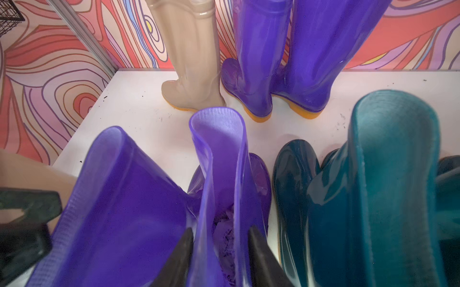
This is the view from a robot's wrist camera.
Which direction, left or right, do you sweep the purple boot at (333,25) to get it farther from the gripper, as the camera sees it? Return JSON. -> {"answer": "right"}
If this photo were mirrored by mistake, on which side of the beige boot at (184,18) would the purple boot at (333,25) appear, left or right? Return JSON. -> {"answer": "left"}
